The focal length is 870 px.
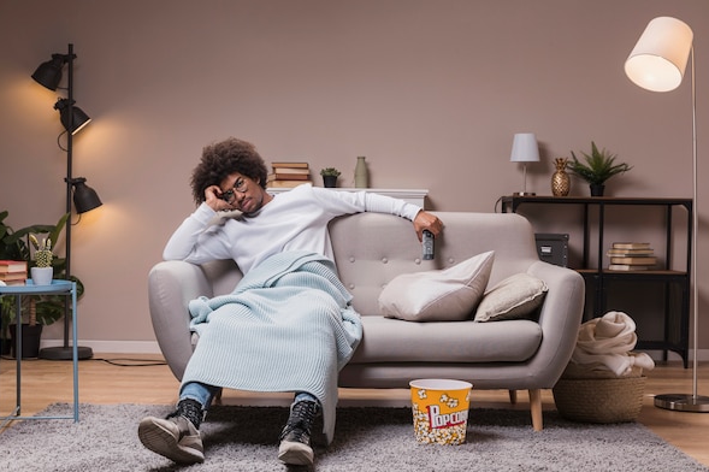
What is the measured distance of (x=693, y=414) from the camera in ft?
10.6

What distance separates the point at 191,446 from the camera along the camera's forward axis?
2.27 meters

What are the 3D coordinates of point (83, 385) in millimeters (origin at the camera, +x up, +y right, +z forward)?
(-632, -1143, 3659)

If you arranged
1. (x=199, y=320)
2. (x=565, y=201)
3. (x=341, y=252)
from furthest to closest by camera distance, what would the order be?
1. (x=565, y=201)
2. (x=341, y=252)
3. (x=199, y=320)

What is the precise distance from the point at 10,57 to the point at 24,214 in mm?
875

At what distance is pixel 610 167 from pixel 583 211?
29 cm

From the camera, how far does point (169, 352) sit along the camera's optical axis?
274 cm

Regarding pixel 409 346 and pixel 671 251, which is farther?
pixel 671 251

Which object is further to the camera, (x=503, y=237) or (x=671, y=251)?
(x=671, y=251)

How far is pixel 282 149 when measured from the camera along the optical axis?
15.7 feet

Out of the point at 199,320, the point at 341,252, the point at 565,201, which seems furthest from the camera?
the point at 565,201

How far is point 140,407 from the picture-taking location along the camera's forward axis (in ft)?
10.1

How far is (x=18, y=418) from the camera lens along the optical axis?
111 inches

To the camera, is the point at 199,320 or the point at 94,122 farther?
the point at 94,122

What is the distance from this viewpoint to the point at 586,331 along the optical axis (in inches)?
121

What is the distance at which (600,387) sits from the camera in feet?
9.61

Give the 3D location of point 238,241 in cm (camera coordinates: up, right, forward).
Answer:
(-2, -42, 313)

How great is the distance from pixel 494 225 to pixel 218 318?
4.09ft

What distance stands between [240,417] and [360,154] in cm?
216

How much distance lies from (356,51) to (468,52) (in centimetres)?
62

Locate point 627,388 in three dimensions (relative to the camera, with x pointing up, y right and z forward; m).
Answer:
(-0.52, 0.93, 2.95)

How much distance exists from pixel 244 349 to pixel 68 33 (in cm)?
303

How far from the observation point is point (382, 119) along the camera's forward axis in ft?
15.7
